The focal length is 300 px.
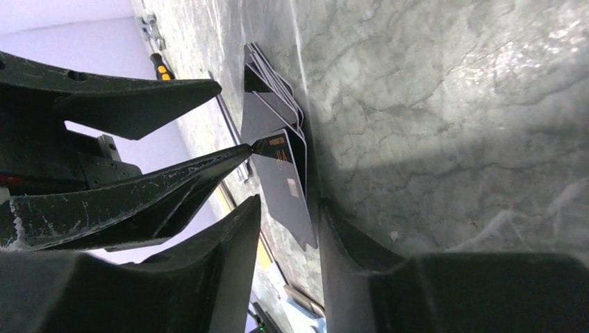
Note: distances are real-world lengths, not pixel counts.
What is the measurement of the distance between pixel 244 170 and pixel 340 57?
178 mm

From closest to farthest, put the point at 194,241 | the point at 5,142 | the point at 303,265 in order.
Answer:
1. the point at 194,241
2. the point at 5,142
3. the point at 303,265

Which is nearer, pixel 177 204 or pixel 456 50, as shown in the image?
pixel 456 50

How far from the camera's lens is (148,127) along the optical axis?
211 mm

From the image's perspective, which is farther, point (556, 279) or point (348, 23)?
point (348, 23)

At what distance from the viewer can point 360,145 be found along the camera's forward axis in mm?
107

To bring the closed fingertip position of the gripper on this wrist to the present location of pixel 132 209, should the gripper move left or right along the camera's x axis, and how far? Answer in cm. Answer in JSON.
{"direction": "left", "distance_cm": 7.7}

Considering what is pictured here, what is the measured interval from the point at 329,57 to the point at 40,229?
128 millimetres

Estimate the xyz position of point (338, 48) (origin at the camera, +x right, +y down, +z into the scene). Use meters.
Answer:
(0.013, -0.038, 0.098)

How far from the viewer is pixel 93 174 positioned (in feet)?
0.56

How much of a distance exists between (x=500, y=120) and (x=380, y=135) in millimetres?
38

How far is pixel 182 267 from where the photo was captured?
60 millimetres

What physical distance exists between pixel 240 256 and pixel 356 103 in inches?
2.58

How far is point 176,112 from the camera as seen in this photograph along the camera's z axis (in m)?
0.21

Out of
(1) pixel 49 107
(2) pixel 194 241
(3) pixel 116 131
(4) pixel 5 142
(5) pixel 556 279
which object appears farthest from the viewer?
(3) pixel 116 131

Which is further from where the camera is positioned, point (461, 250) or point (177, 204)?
point (177, 204)

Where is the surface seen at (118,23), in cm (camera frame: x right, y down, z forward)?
(-44.7, -35.0, 73.4)

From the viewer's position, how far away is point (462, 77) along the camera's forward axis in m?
0.07

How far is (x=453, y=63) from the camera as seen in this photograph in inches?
2.60

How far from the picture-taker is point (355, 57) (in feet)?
0.30

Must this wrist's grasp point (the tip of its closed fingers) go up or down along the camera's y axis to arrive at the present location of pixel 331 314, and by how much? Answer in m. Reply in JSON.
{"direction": "down", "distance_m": 0.026}

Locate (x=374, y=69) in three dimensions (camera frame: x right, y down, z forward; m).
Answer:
(0.022, -0.028, 0.087)

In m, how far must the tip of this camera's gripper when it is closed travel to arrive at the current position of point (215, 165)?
0.06

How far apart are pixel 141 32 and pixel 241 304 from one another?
0.81 metres

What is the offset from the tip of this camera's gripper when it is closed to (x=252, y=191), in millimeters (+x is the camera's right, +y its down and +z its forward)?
(-39, 6, 136)

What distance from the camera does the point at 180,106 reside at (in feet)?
0.67
